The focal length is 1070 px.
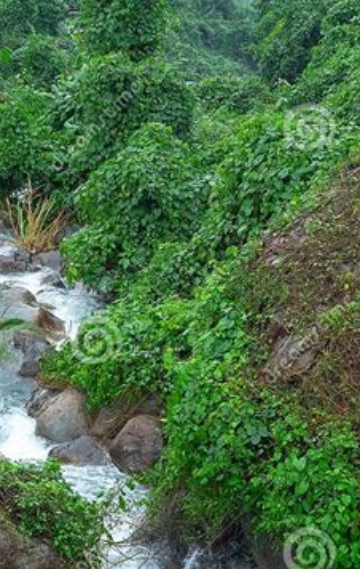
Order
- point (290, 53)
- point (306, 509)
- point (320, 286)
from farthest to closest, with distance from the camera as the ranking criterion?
point (290, 53), point (320, 286), point (306, 509)

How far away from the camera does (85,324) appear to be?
11.6 meters

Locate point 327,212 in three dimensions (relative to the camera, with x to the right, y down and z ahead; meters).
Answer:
(1.36, -0.65, 10.03)

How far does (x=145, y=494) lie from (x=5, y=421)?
7.68ft

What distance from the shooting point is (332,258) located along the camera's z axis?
31.1ft

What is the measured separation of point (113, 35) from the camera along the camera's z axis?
59.1 ft

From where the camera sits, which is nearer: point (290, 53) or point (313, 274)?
point (313, 274)

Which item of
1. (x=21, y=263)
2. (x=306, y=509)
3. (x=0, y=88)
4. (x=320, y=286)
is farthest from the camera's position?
(x=0, y=88)

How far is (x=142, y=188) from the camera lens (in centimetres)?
1346

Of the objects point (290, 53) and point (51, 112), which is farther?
point (290, 53)

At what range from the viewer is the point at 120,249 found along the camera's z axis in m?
13.8

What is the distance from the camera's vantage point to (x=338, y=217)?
985 centimetres

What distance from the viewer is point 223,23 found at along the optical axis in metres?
46.4

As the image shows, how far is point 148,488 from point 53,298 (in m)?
5.73

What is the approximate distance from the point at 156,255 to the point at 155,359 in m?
2.05

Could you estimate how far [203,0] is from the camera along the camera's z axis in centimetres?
4806

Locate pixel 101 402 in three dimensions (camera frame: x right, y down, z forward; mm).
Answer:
(-806, 1203, 10904)

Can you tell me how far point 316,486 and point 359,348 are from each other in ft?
4.72

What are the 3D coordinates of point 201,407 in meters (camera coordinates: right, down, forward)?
(0.17, 0.96, 8.41)

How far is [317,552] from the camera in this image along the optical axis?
735 cm

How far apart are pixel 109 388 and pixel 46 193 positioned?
274 inches

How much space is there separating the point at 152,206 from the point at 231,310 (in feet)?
14.1
